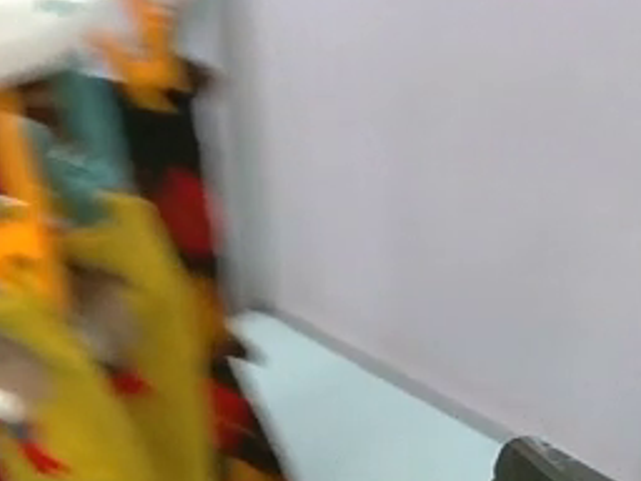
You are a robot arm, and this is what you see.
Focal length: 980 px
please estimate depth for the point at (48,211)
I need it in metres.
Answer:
0.303 metres
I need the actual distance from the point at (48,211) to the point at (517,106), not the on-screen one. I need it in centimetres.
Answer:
48.5 centimetres
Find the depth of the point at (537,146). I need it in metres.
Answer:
0.724 metres
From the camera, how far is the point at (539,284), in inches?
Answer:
30.0 inches
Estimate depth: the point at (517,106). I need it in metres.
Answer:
0.726 metres
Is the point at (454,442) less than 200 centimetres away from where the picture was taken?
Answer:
yes
